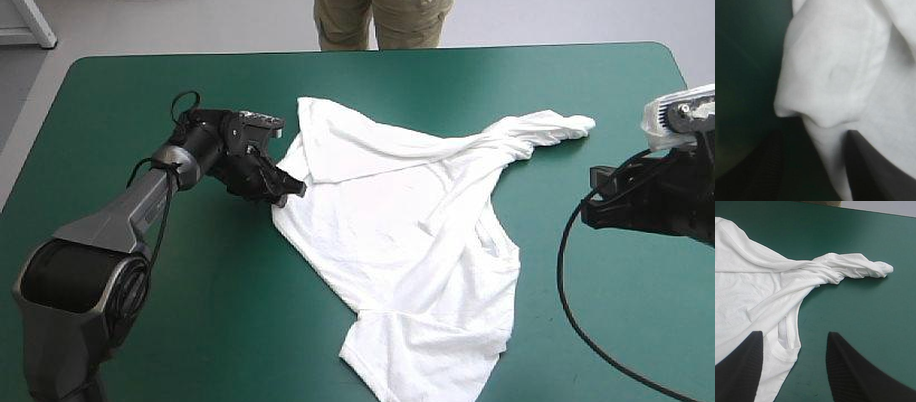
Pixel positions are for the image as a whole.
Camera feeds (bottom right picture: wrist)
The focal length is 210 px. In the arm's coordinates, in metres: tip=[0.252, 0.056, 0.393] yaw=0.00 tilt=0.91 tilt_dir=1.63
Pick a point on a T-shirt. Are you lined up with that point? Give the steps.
T-shirt: pixel (734, 297)
Going straight down, the gripper lands at: (804, 396)
Error right in the image ≈ -0.165 m
Error up in the image ≈ 0.211 m
Image right, in the arm's axes = (cos(yaw), sin(yaw)) = (cos(0.00), sin(0.00)) = (1.000, 0.000)
Image up, in the arm's axes = (-sin(yaw), cos(yaw)) = (0.000, 1.000)
Move = error right * image right + error up * image up = -0.165 * (1.000, 0.000) + 0.211 * (0.000, 1.000) = (-0.165, 0.211) m
Target = tip + move = (0.252, 0.056) + (-0.165, 0.211) = (0.087, 0.267) m
Length of the move = sqrt((-0.165)^2 + 0.211^2) = 0.268 m
Lined up (within 0.02 m)? 0.268 >= 0.02, so no
